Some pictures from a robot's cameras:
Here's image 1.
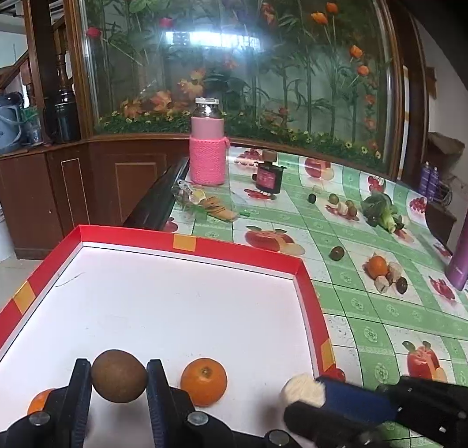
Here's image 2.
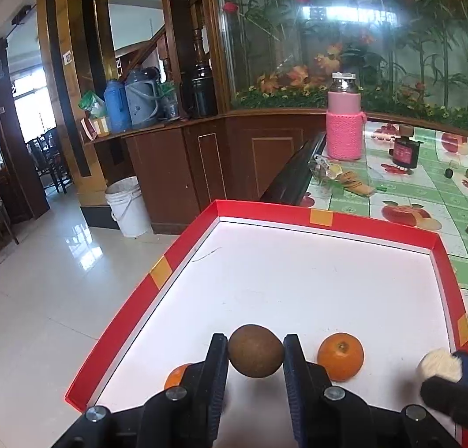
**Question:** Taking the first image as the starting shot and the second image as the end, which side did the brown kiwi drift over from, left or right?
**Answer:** Left

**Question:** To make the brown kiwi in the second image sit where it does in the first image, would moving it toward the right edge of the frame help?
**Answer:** No

